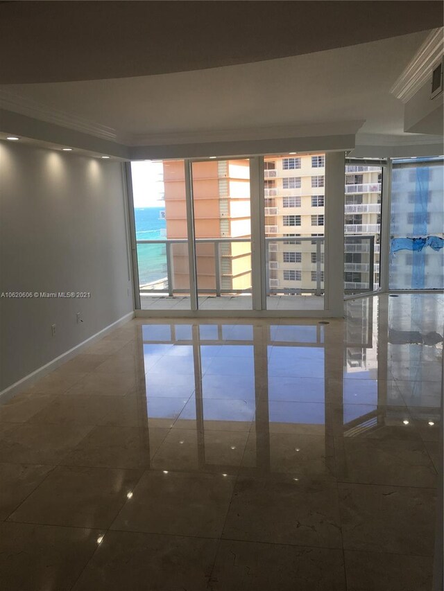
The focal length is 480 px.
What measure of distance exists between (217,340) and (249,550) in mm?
3641

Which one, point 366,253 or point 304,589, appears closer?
point 304,589

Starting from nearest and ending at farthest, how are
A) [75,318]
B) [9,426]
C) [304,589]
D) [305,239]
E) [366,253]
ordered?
[304,589] < [9,426] < [75,318] < [305,239] < [366,253]

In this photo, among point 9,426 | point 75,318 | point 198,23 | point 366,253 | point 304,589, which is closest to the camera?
point 198,23

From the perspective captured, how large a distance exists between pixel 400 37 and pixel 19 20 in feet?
7.72

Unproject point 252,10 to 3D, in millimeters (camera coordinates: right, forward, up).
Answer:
(105, 1622, 967)

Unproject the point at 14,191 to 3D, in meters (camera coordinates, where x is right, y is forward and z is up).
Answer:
(-1.87, 4.30, 0.94)

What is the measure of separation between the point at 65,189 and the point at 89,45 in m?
3.49

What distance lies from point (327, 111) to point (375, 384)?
9.65ft

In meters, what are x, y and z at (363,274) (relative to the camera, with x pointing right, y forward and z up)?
(2.44, 8.22, 0.36)

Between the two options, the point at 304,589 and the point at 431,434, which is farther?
the point at 431,434

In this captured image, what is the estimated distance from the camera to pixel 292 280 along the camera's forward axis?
7055mm

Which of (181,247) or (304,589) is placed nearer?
(304,589)

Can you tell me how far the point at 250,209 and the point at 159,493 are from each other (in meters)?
4.78

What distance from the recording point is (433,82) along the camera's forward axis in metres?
3.57

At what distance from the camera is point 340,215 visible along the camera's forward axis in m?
6.60

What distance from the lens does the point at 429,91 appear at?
12.5ft

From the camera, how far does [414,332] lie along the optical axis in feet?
19.6

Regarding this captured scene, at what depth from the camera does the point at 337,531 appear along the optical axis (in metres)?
2.39

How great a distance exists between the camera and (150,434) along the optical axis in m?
3.51

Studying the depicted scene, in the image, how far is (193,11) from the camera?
1625 millimetres

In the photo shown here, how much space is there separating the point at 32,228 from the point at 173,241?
2769mm

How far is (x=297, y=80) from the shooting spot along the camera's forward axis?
3844 mm
